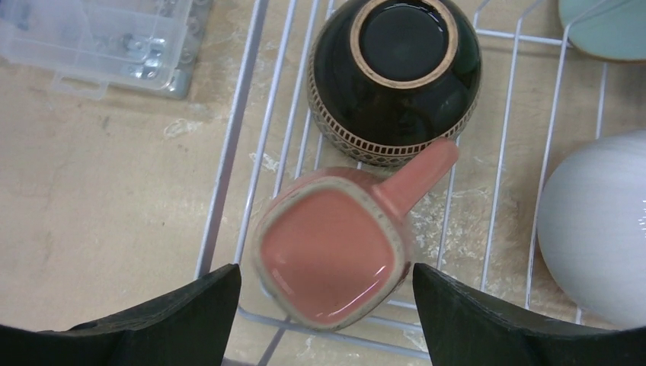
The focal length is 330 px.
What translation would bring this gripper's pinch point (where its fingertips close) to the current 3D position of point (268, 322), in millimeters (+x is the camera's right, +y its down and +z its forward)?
(-42, 64, 98)

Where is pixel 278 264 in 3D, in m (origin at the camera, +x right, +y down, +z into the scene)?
(-0.018, 0.027, 0.117)

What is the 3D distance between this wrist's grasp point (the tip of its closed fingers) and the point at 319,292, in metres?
0.031

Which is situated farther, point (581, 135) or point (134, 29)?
point (134, 29)

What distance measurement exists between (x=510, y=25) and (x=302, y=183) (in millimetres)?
229

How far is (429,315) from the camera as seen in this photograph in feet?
0.394

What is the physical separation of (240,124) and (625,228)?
0.249m

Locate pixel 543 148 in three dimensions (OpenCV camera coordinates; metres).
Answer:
(0.157, -0.028, 0.239)

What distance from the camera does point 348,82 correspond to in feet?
0.570

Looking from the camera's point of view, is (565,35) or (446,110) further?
(565,35)

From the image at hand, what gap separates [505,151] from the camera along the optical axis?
242 millimetres

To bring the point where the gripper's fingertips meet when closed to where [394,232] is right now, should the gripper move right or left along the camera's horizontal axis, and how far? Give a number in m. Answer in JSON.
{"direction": "right", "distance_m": 0.025}

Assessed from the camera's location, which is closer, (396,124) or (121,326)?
(121,326)

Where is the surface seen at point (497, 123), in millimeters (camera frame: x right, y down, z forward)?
(125, -47, 244)

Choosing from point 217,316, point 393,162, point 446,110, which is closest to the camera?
point 217,316

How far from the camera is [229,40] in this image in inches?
10.55

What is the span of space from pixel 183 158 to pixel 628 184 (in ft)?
0.942

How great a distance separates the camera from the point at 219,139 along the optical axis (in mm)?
261

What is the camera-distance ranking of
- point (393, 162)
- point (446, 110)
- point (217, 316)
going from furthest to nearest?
1. point (393, 162)
2. point (446, 110)
3. point (217, 316)

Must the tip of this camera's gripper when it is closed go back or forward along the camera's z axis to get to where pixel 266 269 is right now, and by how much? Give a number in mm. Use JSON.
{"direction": "back", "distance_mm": 29}

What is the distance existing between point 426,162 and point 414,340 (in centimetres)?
15.5

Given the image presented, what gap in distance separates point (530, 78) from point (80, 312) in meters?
0.390

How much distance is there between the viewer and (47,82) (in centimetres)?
27.8

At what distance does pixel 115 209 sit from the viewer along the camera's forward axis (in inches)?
10.34

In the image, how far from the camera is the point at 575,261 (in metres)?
0.178

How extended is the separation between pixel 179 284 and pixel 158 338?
19.9cm

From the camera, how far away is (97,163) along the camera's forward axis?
26.8cm
